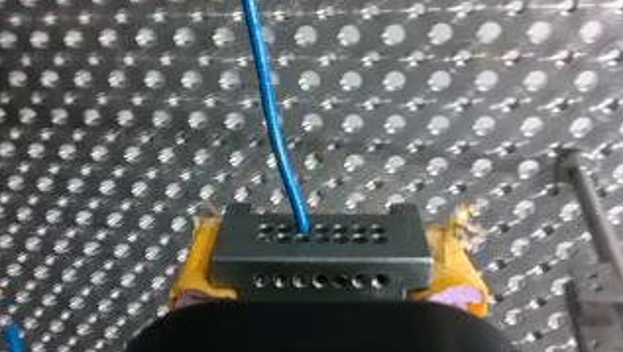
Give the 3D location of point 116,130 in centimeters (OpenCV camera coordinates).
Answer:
(-10.4, -2.4, 31.7)

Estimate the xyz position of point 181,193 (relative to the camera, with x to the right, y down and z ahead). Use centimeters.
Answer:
(-7.1, 1.0, 32.1)

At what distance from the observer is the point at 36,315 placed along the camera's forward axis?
1.259ft

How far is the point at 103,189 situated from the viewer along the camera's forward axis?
1.091 feet

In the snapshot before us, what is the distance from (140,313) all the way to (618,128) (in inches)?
11.05

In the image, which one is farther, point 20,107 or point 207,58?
point 20,107

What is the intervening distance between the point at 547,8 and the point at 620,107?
5.2cm

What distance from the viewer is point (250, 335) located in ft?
0.261

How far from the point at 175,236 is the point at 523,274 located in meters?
0.187

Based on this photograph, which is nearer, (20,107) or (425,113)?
(425,113)

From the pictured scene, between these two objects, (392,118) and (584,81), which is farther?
(392,118)

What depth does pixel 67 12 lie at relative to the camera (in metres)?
0.299

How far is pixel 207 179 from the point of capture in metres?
0.314

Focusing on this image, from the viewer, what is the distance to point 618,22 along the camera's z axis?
0.239 meters

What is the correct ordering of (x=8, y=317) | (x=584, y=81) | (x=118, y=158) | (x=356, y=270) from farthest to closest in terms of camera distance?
(x=8, y=317), (x=118, y=158), (x=584, y=81), (x=356, y=270)

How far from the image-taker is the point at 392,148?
282mm

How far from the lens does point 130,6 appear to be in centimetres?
28.9

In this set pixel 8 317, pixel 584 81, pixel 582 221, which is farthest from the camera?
pixel 8 317

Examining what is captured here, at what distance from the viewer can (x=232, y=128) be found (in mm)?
299

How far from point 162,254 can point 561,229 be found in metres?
0.215

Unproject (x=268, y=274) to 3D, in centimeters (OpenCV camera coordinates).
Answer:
(-0.9, 2.0, 11.8)

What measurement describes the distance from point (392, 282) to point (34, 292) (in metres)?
0.327

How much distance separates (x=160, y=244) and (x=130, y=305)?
0.052m
